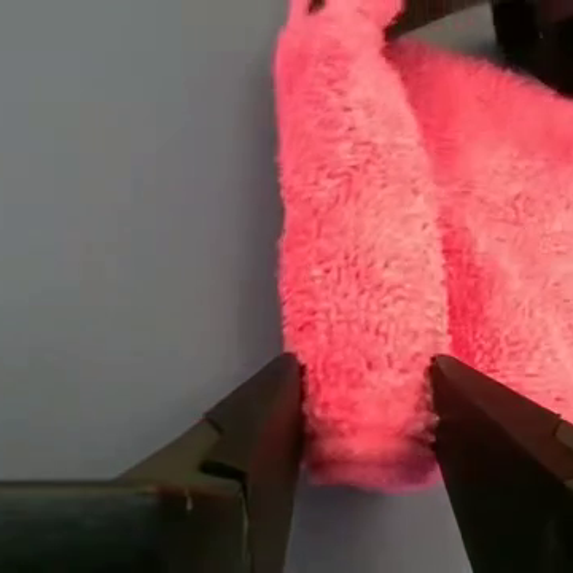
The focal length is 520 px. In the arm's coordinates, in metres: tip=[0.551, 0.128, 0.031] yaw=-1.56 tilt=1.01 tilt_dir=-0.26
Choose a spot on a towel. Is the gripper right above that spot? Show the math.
Towel: at (462, 253)
Going straight down, the gripper lands at: (359, 376)
Gap right in the image ≈ 0.043 m
Gap up in the image ≈ 0.052 m
Image right, in the arm's axes = (cos(yaw), sin(yaw)) = (cos(-1.56), sin(-1.56)) = (0.011, -1.000)
Image up, in the arm's axes = (-sin(yaw), cos(yaw)) = (1.000, 0.011)
Move = gap right × image right + gap up × image up = 0.043 × (0.011, -1.000) + 0.052 × (1.000, 0.011) = (0.052, -0.042) m
Goal = tip + move = (0.551, 0.128) + (0.052, -0.042) = (0.603, 0.086) m
Distance to move = √(0.052² + (-0.042)²) = 0.067 m
Lined up (within 0.02 m)? 0.067 ≥ 0.02, so no
